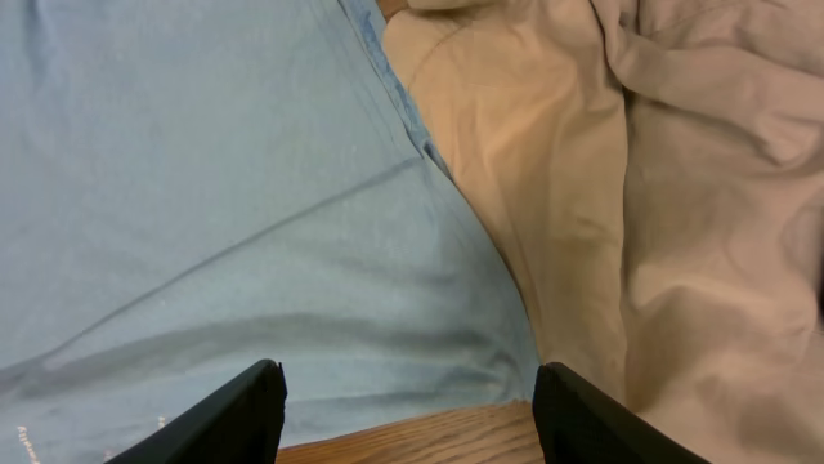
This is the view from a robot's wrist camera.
Input: Identify whether the tan cloth at (683, 322) is left or right of the gripper in the image.
Output: Right.
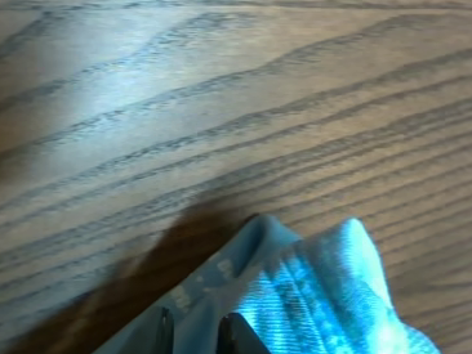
Input: Identify whether the blue fabric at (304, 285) is left or right of the gripper in the image.
Output: Right.
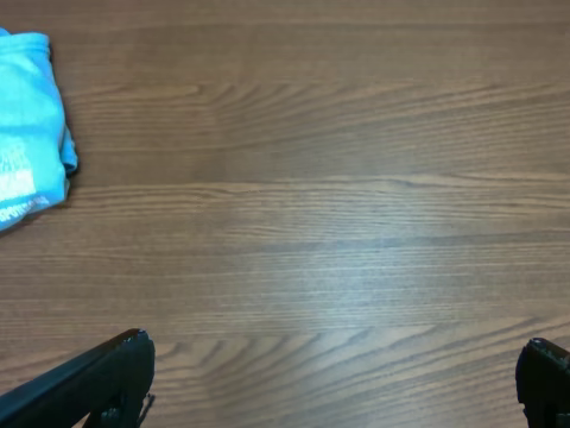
Input: Identify whether the blue fabric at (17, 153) is left or right of the gripper in the image.
Output: Left.
